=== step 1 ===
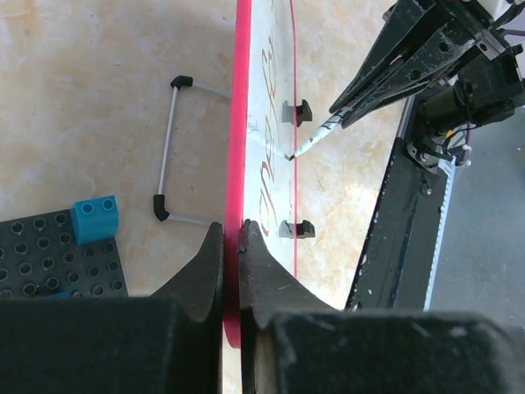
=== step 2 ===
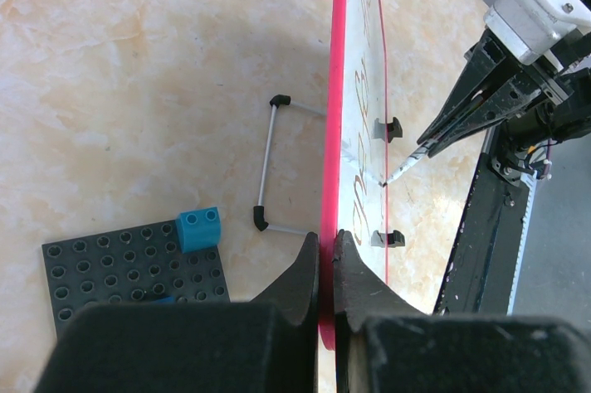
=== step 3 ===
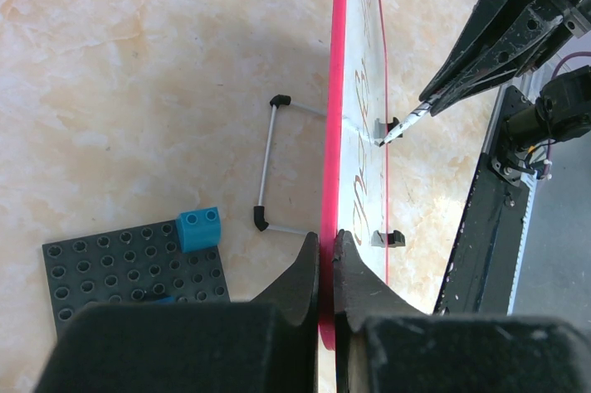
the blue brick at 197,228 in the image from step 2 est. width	1.4 inches
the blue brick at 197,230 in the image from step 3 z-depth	11.8 inches
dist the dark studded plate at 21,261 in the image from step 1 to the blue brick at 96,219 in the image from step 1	2.5 inches
